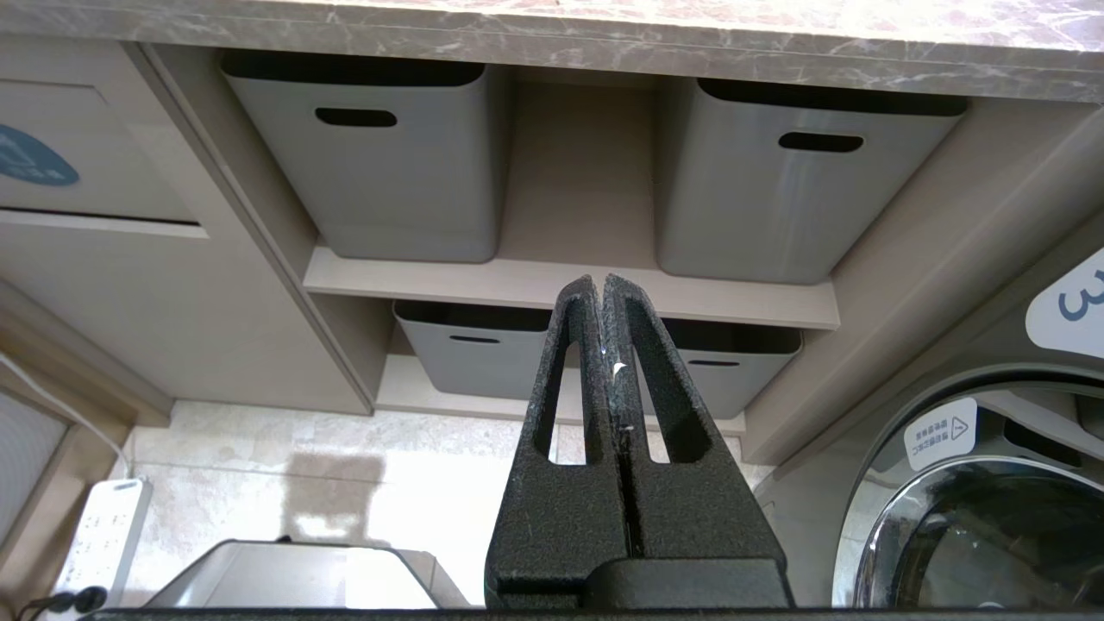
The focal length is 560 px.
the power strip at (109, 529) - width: 10.8 cm
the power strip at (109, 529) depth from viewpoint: 96.8 cm
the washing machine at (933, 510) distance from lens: 56.1 cm
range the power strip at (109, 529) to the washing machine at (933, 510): 125.1 cm
